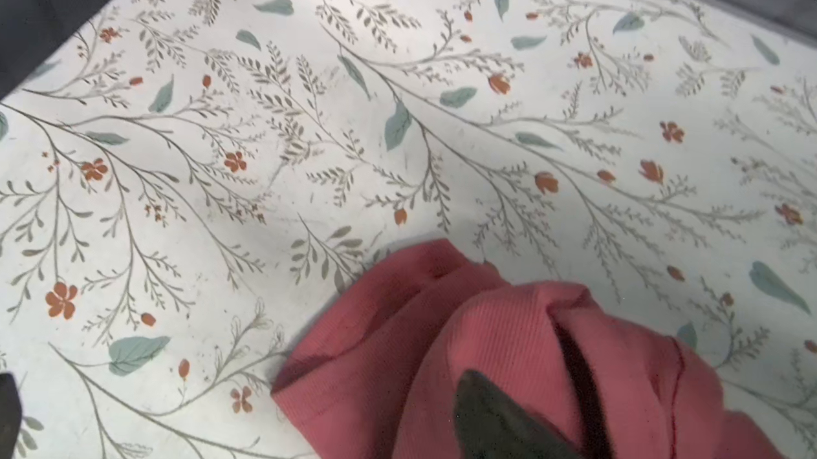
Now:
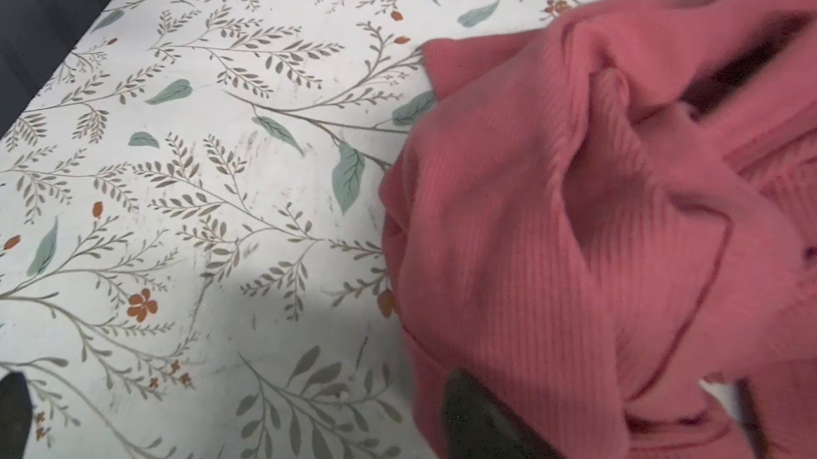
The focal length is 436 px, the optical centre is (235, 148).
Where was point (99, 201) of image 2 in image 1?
[208, 75]
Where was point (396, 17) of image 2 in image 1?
[468, 17]
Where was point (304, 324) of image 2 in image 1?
[344, 211]
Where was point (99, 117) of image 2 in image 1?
[213, 3]
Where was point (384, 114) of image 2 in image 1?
[435, 91]
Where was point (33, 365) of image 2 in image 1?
[153, 174]
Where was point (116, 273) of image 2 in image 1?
[217, 133]
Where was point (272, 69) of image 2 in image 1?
[361, 20]
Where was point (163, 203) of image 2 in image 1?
[259, 95]
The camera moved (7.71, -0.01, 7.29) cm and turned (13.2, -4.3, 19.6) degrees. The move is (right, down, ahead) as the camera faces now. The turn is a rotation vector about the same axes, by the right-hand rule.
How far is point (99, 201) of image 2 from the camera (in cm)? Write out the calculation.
Same point in image 1: (208, 75)
Lens distortion: small
With the camera's turn undone = (208, 75) rotated by (-13.2, 4.3, -19.6) degrees = (235, 182)
Shift in x = 235 − 99 = 136 px
Pixels from centre = 235 − 235 = 0 px
Depth = (focal length × move right − pixels from centre × move ahead) / shift = (436 × 7.71 − 0 × 7.29) / 136 = (3361.56 − 0) / 136 = 3361.56 / 136 = 24.7 cm
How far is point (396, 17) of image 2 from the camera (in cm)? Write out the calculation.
Same point in image 1: (468, 17)
Lens distortion: small, but non-square pixels can throw off triangulation
Depth by eye ≈ 28.1 cm
